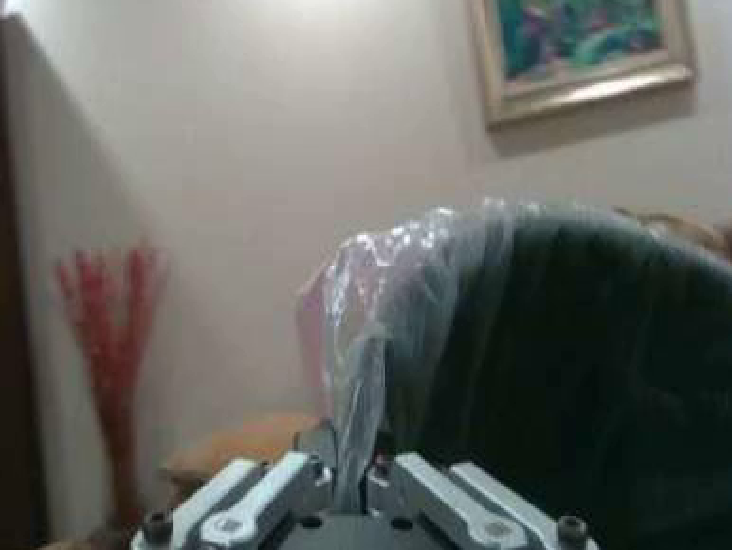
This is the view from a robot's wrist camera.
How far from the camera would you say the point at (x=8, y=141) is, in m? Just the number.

2.17

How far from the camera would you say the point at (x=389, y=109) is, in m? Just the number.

2.28

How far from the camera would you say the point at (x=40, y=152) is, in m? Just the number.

2.22

